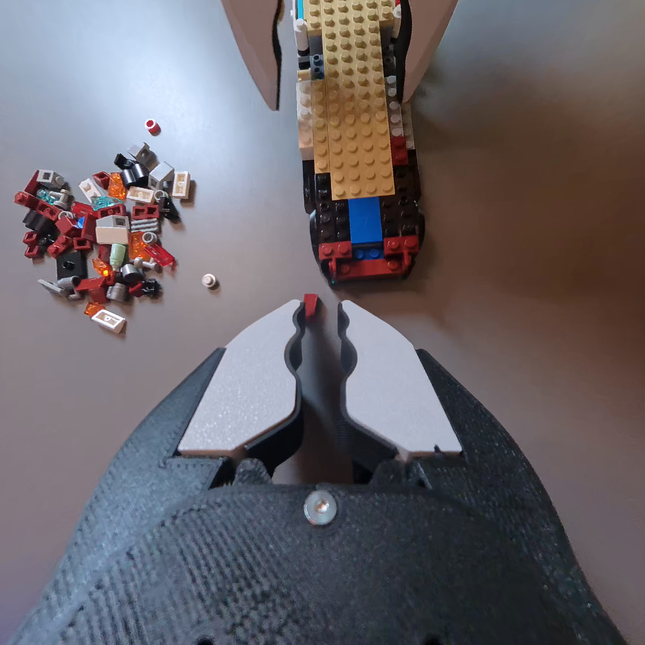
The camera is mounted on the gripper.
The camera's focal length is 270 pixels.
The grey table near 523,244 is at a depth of 149 millimeters.
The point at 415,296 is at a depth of 150 millimeters.
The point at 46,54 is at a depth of 192 millimeters.
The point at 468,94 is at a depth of 163 millimeters.
